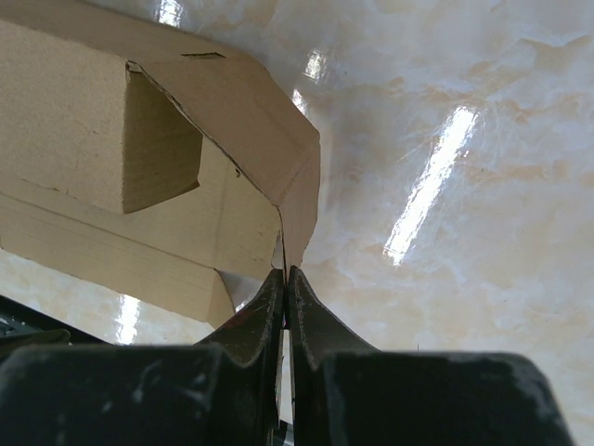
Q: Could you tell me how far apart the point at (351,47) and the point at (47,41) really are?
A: 13.1 cm
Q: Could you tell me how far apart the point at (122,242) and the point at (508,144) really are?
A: 24.9 cm
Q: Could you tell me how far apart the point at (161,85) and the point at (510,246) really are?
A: 19.6 cm
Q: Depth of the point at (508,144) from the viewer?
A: 18.3 cm
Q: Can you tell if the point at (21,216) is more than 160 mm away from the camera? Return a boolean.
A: true
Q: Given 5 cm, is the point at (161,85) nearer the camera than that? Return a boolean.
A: false
